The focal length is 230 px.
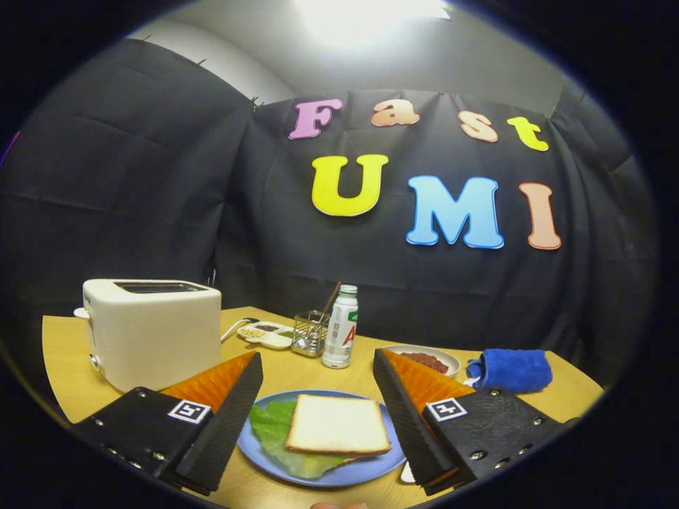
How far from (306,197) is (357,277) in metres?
0.448

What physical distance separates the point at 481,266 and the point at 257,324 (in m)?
0.748

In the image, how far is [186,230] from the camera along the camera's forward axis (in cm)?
87.5

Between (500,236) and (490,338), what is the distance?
41.6cm

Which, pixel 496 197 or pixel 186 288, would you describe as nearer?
pixel 186 288

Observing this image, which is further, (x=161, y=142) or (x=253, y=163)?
(x=253, y=163)

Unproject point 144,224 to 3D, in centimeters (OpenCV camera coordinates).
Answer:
(-77.2, -15.1, 68.1)

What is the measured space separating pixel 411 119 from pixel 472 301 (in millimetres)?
953

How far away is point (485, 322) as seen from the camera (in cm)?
66.0

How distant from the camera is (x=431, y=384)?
91 millimetres

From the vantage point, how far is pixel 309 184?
38.44 inches

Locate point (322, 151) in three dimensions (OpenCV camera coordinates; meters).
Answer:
(-0.068, -0.559, 0.998)

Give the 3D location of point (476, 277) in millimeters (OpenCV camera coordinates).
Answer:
(477, 85, 702)

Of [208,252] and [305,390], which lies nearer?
[305,390]

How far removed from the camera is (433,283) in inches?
29.47

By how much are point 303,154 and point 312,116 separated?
0.333m

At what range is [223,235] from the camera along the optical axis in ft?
3.419

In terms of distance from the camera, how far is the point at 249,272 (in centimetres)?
96.6

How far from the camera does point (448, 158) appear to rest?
81.1 centimetres

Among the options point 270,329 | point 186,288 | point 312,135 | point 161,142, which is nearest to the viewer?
point 186,288

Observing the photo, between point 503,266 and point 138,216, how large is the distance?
1391 mm

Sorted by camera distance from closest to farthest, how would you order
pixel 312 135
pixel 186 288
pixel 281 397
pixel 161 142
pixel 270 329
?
pixel 281 397, pixel 186 288, pixel 270 329, pixel 161 142, pixel 312 135

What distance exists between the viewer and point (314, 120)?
3.489ft
